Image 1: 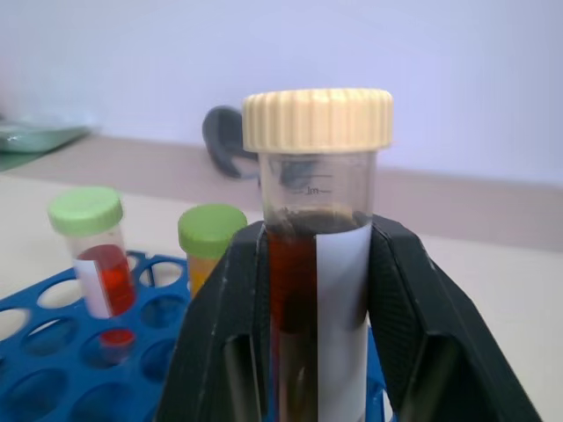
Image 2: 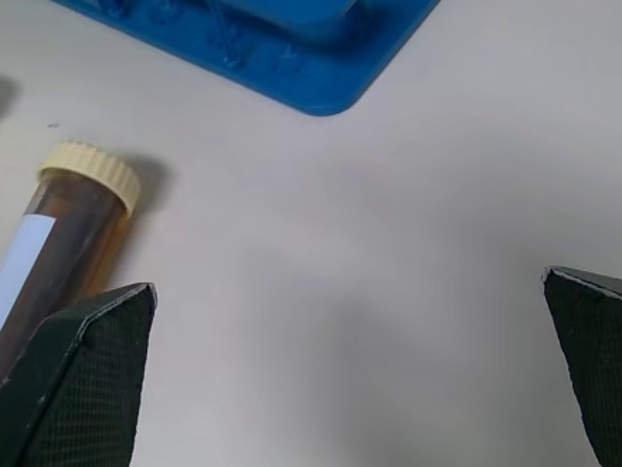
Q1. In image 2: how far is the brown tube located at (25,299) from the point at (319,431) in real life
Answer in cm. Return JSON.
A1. {"value_cm": 10.0}

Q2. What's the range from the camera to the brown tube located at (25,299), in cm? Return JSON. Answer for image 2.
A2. {"value_cm": 17.1}

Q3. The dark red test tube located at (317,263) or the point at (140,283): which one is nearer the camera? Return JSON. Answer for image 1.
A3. {"value": "dark red test tube located at (317,263)"}

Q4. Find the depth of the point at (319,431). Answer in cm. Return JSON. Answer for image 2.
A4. {"value_cm": 16.1}

